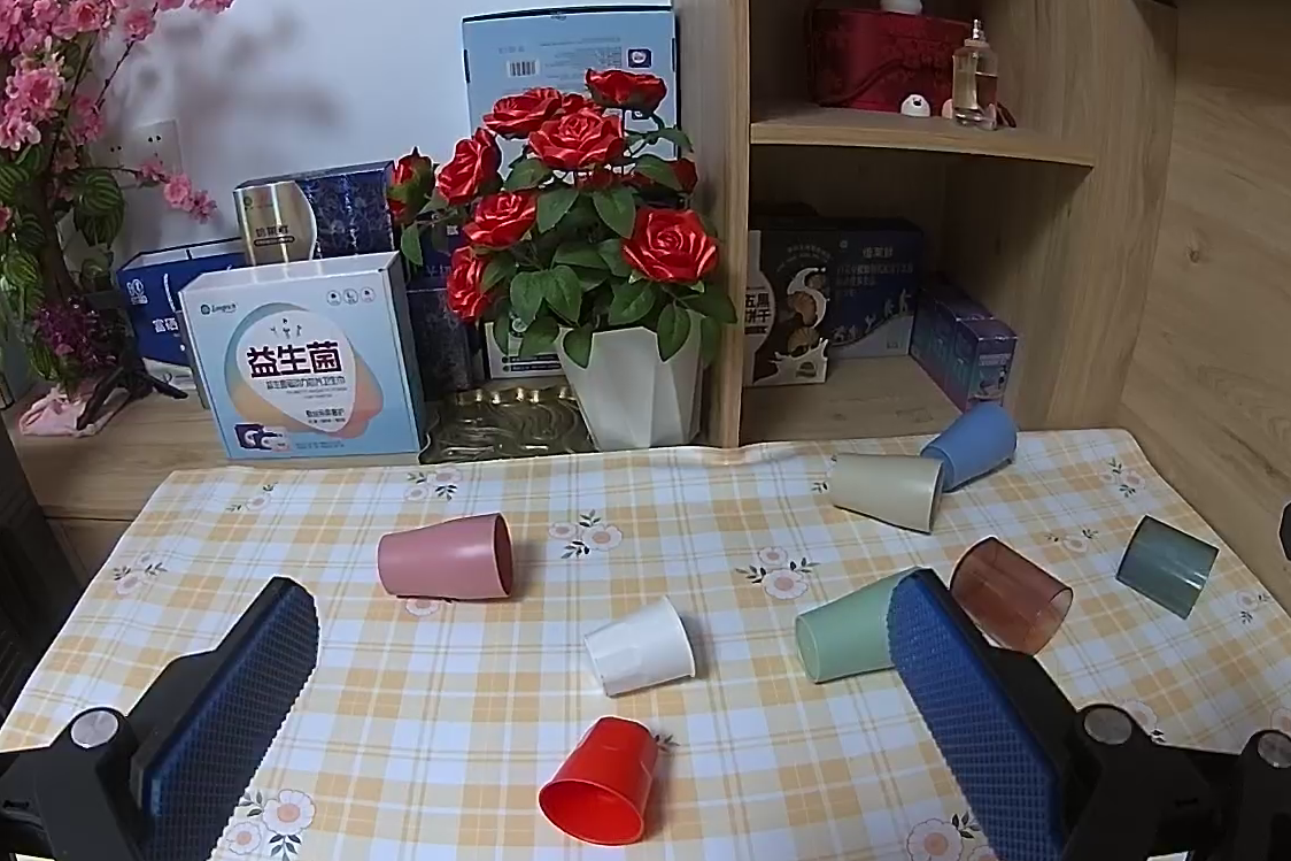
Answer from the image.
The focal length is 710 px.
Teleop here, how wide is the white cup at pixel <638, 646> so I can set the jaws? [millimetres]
70
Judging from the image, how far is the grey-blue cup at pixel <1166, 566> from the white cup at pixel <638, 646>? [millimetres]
487
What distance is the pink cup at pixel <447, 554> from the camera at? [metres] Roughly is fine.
0.55
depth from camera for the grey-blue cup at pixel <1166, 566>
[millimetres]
469
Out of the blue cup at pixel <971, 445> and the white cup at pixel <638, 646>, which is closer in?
white cup
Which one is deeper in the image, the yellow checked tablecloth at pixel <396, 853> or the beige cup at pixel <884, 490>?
beige cup
